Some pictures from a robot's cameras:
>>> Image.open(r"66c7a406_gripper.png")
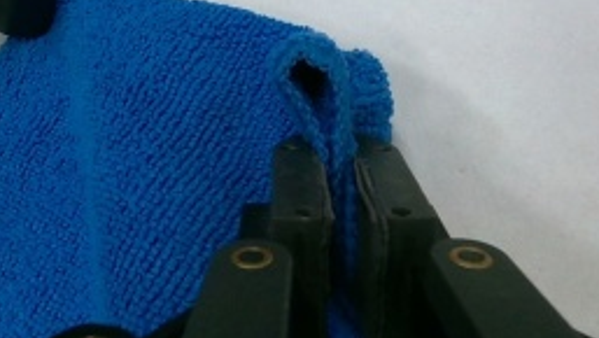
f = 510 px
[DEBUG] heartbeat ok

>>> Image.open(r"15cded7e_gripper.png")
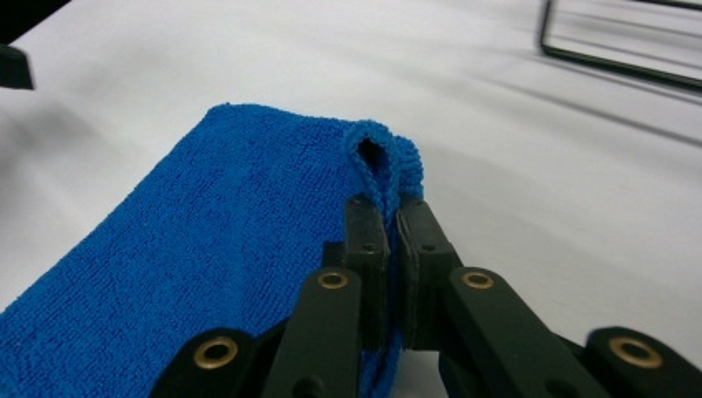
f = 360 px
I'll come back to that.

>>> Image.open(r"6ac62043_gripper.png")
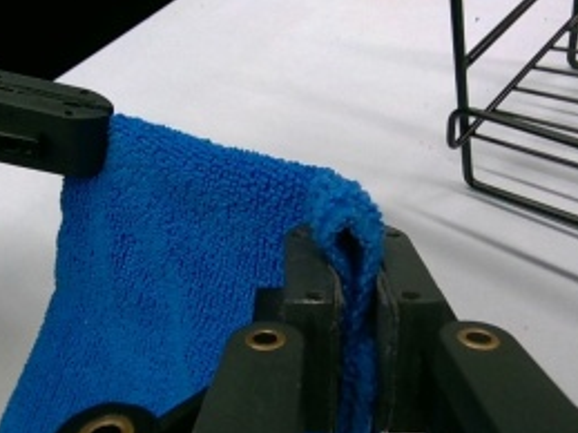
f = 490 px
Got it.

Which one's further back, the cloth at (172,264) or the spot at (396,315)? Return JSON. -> {"answer": "cloth at (172,264)"}
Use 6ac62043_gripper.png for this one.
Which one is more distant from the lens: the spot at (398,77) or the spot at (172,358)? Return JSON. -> {"answer": "spot at (398,77)"}
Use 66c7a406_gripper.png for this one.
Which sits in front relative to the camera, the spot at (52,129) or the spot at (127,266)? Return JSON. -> {"answer": "spot at (127,266)"}
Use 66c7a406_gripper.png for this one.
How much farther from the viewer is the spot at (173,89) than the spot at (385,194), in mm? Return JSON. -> {"answer_mm": 34}
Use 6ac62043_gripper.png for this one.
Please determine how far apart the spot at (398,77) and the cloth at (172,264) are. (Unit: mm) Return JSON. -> {"answer_mm": 218}
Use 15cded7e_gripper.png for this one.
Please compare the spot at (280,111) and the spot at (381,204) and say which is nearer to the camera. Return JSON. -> {"answer": "spot at (381,204)"}
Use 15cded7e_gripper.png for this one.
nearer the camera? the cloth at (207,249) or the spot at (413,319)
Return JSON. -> {"answer": "spot at (413,319)"}
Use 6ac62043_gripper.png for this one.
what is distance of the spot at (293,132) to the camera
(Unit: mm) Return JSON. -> {"answer_mm": 303}
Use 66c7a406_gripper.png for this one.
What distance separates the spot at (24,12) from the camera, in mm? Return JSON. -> {"answer_mm": 137}
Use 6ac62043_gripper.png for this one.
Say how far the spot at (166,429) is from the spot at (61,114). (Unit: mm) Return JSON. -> {"answer_mm": 125}
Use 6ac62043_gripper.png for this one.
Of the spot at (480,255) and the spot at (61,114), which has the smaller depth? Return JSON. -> {"answer": "spot at (61,114)"}
